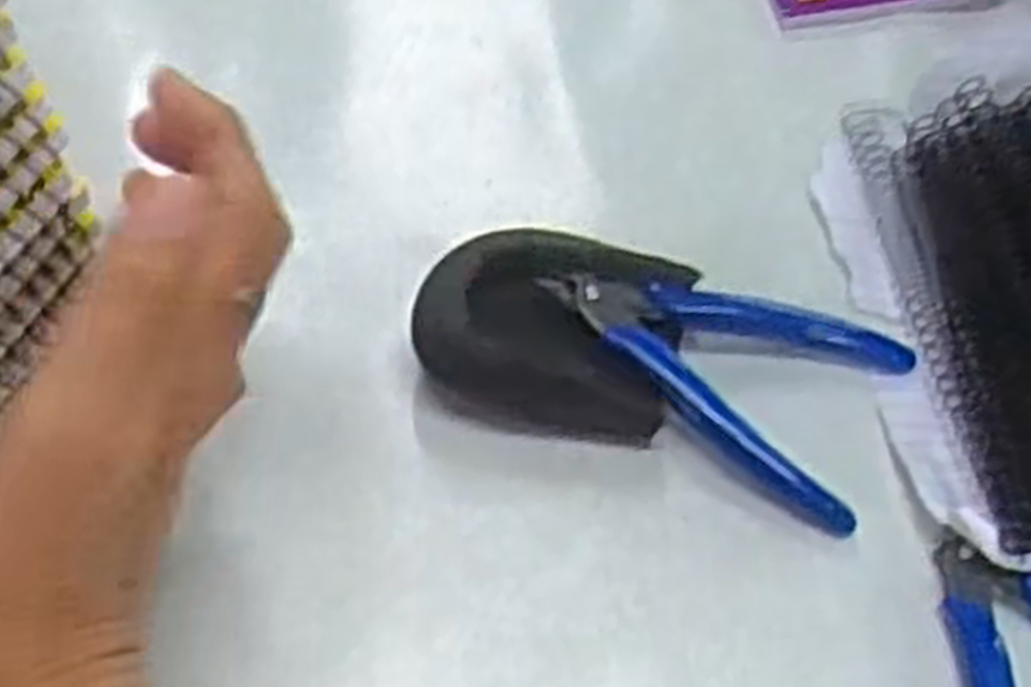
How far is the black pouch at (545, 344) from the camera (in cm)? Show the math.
Endpoints: (411, 335), (667, 401)
Physical size ≈ 8.5 cm
Size in pixels = √((667 - 411)² + (401 - 335)²) = 264 px
Focal length ≈ 1340 px
Distance from the camera = focal length × physical size / size in pixels = 1340 × 8.5 / 264 = 43.1 cm
